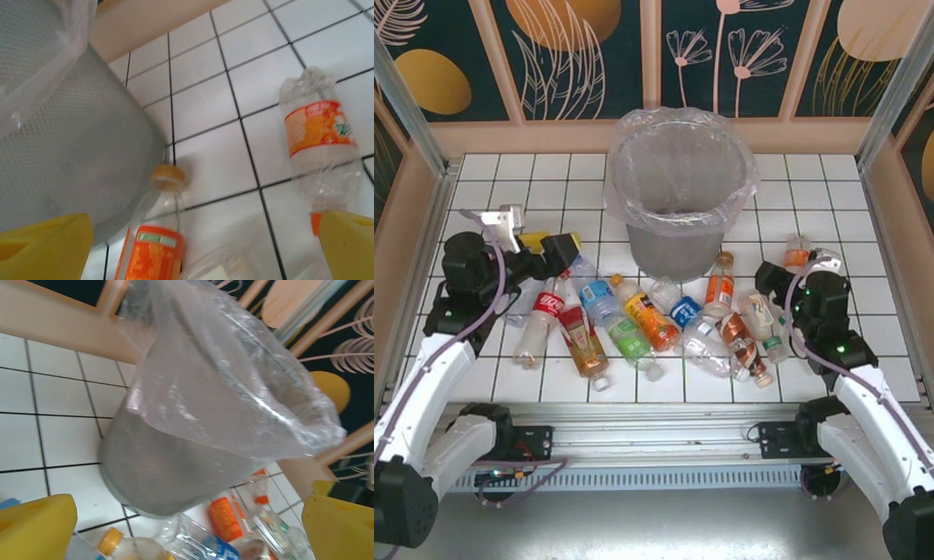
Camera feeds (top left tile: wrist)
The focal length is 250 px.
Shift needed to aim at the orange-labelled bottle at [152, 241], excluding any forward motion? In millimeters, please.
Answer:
45 mm left / 113 mm down
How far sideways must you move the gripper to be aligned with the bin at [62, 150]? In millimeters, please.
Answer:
112 mm left
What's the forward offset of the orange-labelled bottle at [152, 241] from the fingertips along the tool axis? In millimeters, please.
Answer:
87 mm
